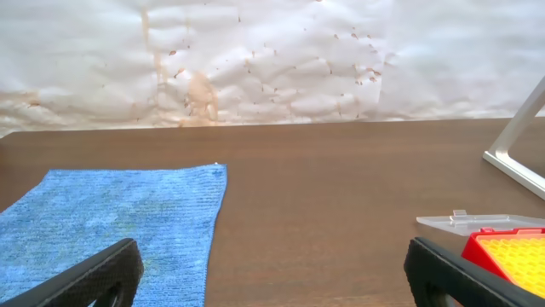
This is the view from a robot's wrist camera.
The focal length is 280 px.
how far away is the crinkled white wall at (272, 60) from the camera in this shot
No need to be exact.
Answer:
Roughly 57 cm.
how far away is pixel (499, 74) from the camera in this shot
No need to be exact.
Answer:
Roughly 60 cm.
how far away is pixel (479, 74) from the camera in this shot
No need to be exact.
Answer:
Roughly 60 cm.
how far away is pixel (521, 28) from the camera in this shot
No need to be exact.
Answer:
Roughly 56 cm.
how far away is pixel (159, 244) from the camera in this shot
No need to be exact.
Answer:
Roughly 32 cm.
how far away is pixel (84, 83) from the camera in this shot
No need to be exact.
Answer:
Roughly 57 cm.
